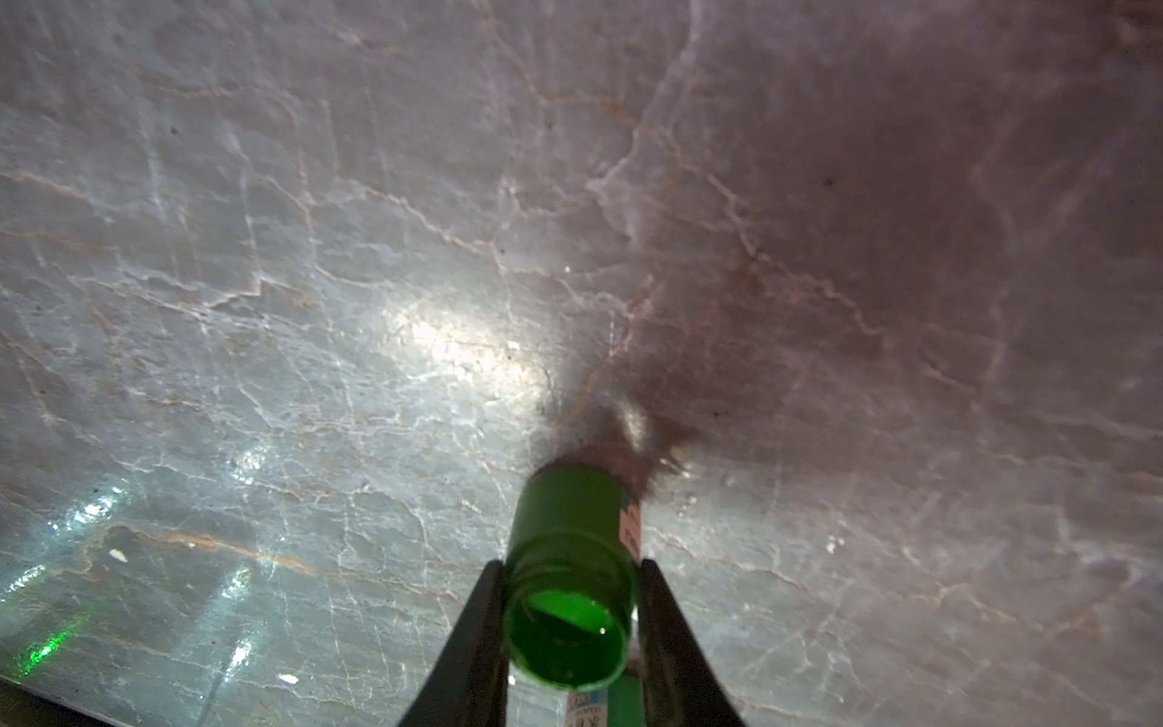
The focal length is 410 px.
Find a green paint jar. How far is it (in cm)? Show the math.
Pixel: (571, 564)
Edges: (507, 575), (637, 580)
Size in pixels = √((637 − 507)² + (580 − 575)²) = 130 px
Physical size ≈ 2.8 cm
Distance = focal length × physical size ÷ size in pixels = 410 × 2.8 ÷ 130 = 8.8 cm
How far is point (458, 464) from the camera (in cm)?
11.1
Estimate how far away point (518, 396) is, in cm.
9.9
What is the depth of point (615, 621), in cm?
8.2
